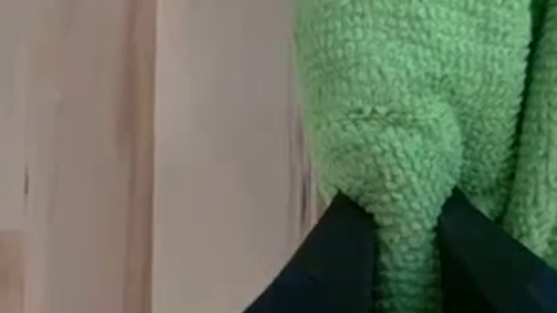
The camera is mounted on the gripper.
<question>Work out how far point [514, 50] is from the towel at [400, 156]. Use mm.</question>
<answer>29 mm</answer>
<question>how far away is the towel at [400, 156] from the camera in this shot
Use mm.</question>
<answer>100 mm</answer>
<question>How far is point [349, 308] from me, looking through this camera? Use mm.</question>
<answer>67 mm</answer>
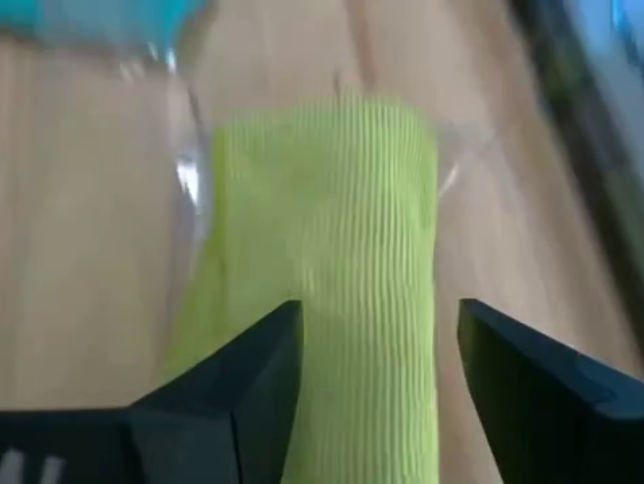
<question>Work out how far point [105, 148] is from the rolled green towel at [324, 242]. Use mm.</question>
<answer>88 mm</answer>
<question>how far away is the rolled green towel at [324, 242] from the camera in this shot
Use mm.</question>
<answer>121 mm</answer>
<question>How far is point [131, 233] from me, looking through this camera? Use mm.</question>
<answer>145 mm</answer>
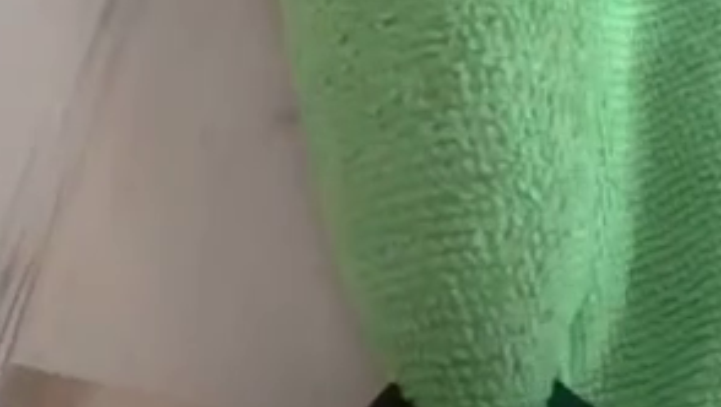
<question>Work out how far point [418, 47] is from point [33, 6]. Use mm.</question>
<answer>50 mm</answer>
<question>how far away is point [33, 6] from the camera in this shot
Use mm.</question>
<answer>107 mm</answer>
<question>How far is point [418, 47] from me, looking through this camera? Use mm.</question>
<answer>107 mm</answer>
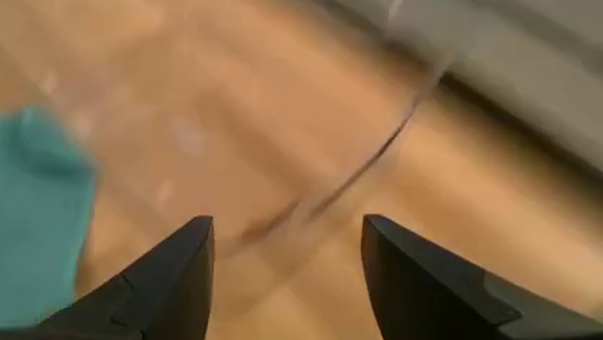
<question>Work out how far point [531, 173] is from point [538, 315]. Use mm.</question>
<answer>283 mm</answer>
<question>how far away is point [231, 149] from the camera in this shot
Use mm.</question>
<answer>311 mm</answer>
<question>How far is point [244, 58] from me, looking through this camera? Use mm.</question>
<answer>361 mm</answer>
